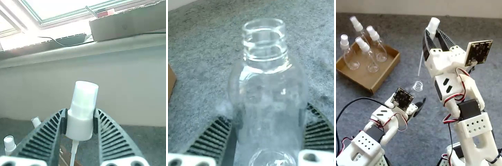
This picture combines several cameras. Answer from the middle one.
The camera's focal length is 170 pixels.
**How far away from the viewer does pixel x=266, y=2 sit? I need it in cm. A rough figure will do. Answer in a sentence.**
The depth of pixel x=266, y=2 is 35cm.

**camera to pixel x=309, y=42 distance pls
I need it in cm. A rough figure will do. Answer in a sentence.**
Pixel x=309, y=42 appears at a camera distance of 26cm.

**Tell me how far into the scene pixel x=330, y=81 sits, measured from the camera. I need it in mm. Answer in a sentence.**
In camera coordinates, pixel x=330, y=81 has a depth of 215mm.

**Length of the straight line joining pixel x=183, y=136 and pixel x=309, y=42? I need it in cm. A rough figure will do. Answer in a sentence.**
The vector from pixel x=183, y=136 to pixel x=309, y=42 has a length of 22cm.

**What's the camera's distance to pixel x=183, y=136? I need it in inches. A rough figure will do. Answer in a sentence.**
The depth of pixel x=183, y=136 is 8in.

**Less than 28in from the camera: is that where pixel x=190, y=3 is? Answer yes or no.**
yes

